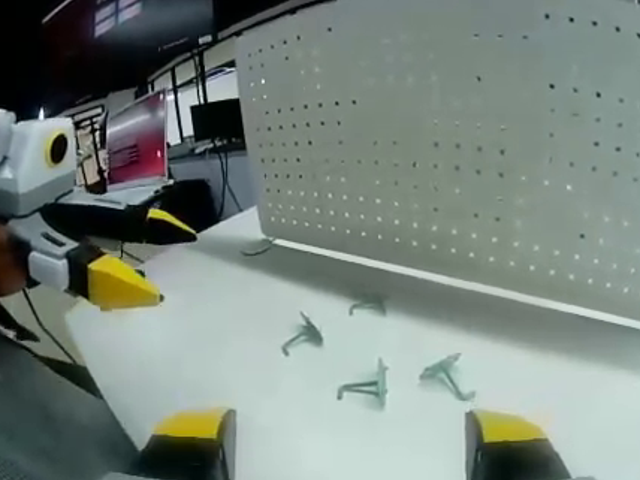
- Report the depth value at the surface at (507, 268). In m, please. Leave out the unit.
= 0.33
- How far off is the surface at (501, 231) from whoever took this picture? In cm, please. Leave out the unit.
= 32
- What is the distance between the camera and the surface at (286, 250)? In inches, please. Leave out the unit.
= 21
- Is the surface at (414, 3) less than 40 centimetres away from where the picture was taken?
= yes
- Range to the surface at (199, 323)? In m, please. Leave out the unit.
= 0.38
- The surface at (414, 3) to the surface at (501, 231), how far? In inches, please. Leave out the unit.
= 11
